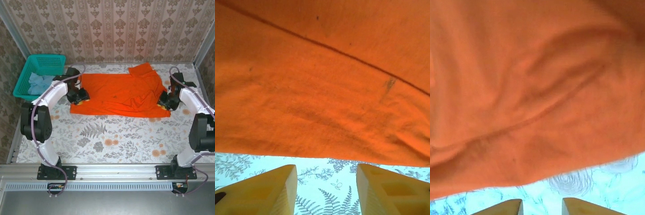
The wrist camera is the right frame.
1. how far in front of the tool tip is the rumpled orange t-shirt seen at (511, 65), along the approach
~99 mm
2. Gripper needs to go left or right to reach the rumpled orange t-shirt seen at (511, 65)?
left
